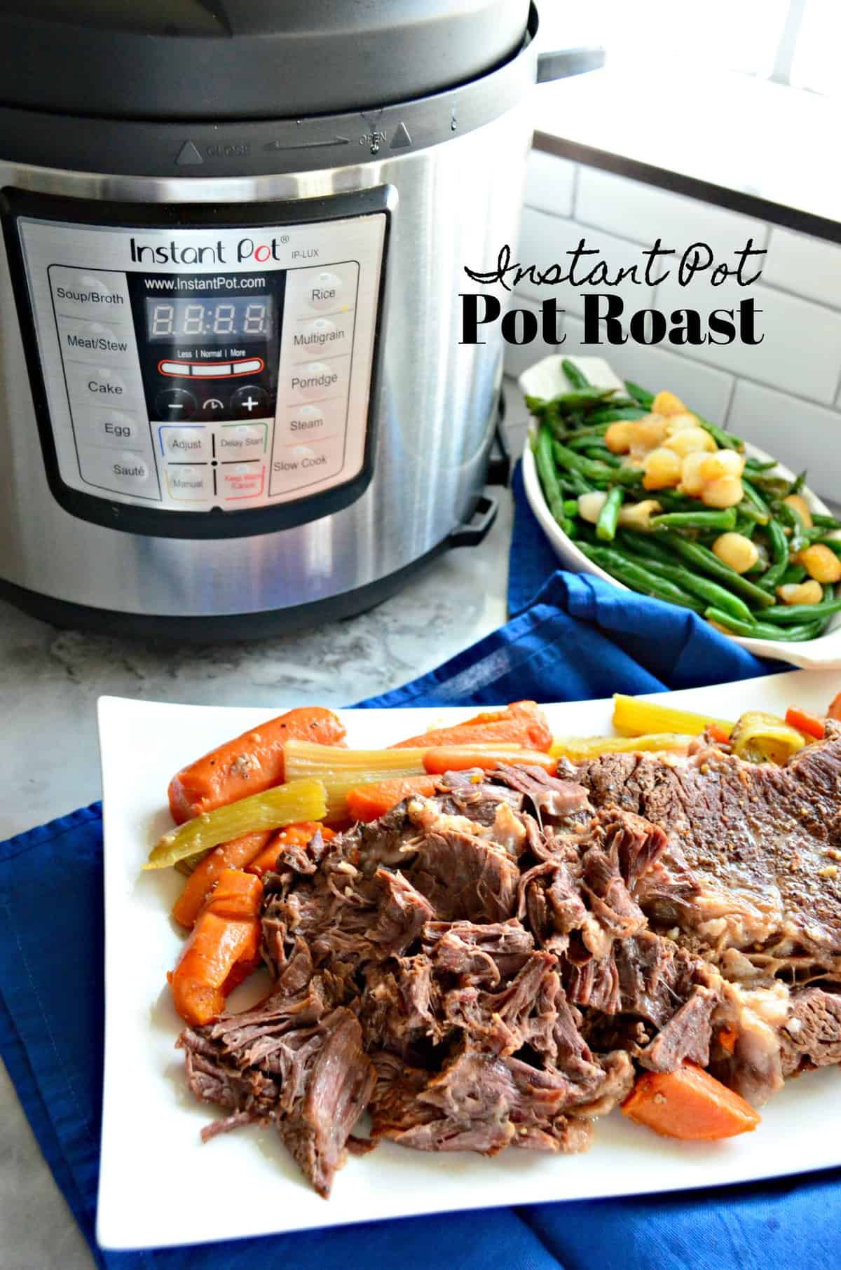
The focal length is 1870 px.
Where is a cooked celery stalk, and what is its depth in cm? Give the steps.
Pixel: (240, 821)
Edges: (144, 865), (323, 790)
Size in pixels = sqrt((323 - 144)^2 + (865 - 790)^2) = 194 px
Actual size ≈ 8.0 cm
Distance = focal length * actual size / size in pixels = 1870 * 8.0 / 194 = 77.1 cm
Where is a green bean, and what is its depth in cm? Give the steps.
Pixel: (715, 568)
Edges: (659, 531), (771, 603)
Size in pixels = sqrt((771 - 659)^2 + (603 - 531)^2) = 133 px
Actual size ≈ 6.8 cm
Distance = focal length * actual size / size in pixels = 1870 * 6.8 / 133 = 95.6 cm
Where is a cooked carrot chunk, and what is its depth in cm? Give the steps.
Pixel: (248, 762)
Edges: (169, 807), (333, 714)
Size in pixels = sqrt((333 - 169)^2 + (807 - 714)^2) = 189 px
Actual size ≈ 8.0 cm
Distance = focal length * actual size / size in pixels = 1870 * 8.0 / 189 = 79.2 cm
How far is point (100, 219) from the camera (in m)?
0.73
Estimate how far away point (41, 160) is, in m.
0.72
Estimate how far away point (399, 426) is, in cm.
83.2
